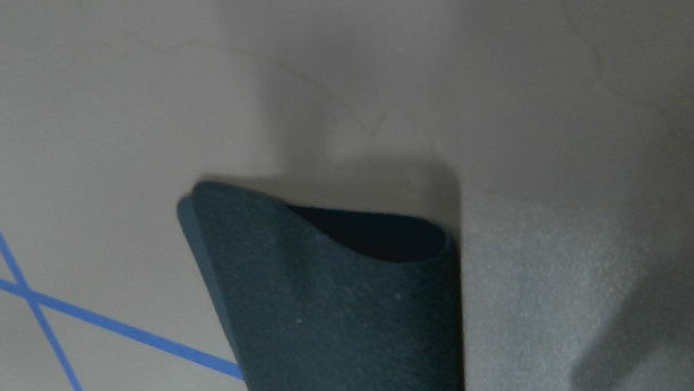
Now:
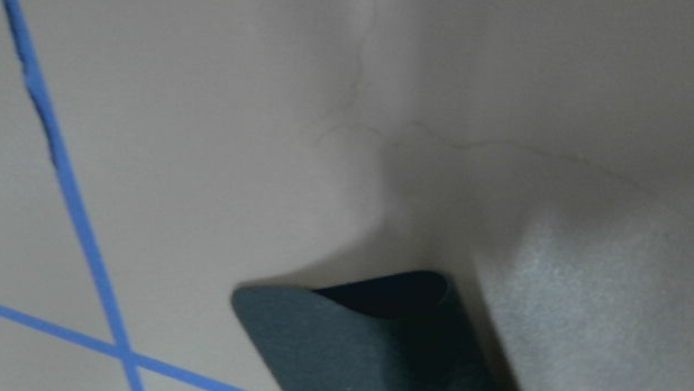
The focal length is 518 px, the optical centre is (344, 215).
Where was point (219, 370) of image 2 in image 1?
[106, 301]
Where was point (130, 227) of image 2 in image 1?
[6, 168]
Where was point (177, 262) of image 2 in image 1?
[45, 196]
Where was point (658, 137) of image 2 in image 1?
[304, 12]
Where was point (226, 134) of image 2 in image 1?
[35, 66]
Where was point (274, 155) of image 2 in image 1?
[70, 80]
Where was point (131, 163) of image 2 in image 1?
out of view
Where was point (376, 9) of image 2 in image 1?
out of view
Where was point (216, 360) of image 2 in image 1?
[101, 291]
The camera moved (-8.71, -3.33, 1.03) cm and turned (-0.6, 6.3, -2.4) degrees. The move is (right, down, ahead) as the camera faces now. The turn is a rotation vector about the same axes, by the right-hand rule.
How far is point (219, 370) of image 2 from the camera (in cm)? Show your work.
In image 1: (106, 301)
Lens distortion: small
Corrected for the turn = (106, 301) rotated by (0.6, -6.3, 2.4) degrees = (30, 289)
Shift in x = 30 - 219 = -189 px
Pixels from centre = 30 - 344 = -314 px
Depth = (focal length * move right - pixels from centre * move ahead) / shift = (518 * (-8.71) - (-314) * 1.03) / (-189) = (-4511.78 - (-323.42)) / (-189) = -4188.36 / (-189) = 22.2 cm
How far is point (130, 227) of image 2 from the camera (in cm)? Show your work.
In image 1: (6, 168)
Lens distortion: small
Corrected for the turn = (6, 168) rotated by (0.6, -6.3, 2.4) degrees = (-80, 142)
Shift in x = -80 - 130 = -210 px
Pixels from centre = -80 - 344 = -424 px
Depth = (focal length * move right - pixels from centre * move ahead) / shift = (518 * (-8.71) - (-424) * 1.03) / (-210) = (-4511.78 - (-436.72)) / (-210) = -4075.06 / (-210) = 19.4 cm
